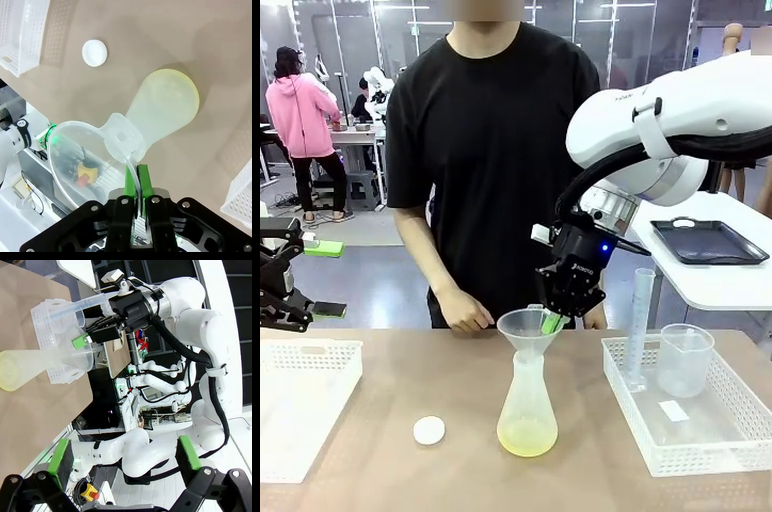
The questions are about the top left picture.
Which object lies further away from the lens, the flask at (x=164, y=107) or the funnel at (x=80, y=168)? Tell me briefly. For the flask at (x=164, y=107) versus the funnel at (x=80, y=168), the deeper object is the flask.
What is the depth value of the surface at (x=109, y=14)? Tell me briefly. The range from the camera to the surface at (x=109, y=14) is 30.6 cm.
